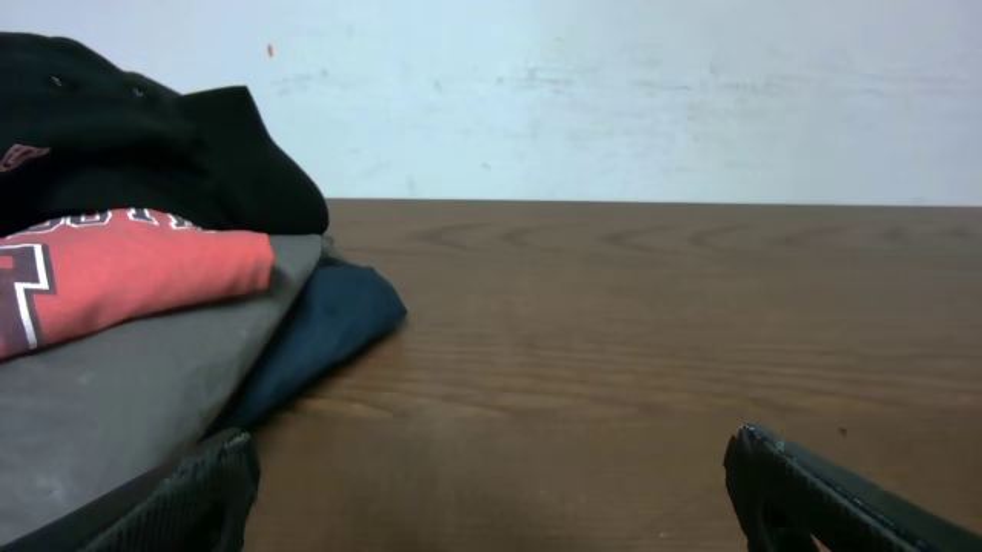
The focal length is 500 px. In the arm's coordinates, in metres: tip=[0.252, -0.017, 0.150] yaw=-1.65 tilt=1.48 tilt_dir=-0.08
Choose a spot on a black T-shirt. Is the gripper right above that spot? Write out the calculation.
Black T-shirt: at (138, 146)
Going straight down, the gripper lands: below the image
Gap right in the image ≈ -0.180 m
Gap up in the image ≈ 0.180 m
Image right, in the arm's axes = (cos(yaw), sin(yaw)) = (cos(-1.65), sin(-1.65)) = (-0.079, -0.997)
Image up, in the arm's axes = (-sin(yaw), cos(yaw)) = (0.997, -0.079)
Move = gap right × image right + gap up × image up = -0.180 × (-0.079, -0.997) + 0.180 × (0.997, -0.079) = (0.194, 0.165) m
Goal = tip + move = (0.252, -0.017) + (0.194, 0.165) = (0.446, 0.148) m
Distance to move = √(0.194² + 0.165²) = 0.255 m
Lined up (within 0.02 m)? 0.255 ≥ 0.02, so no
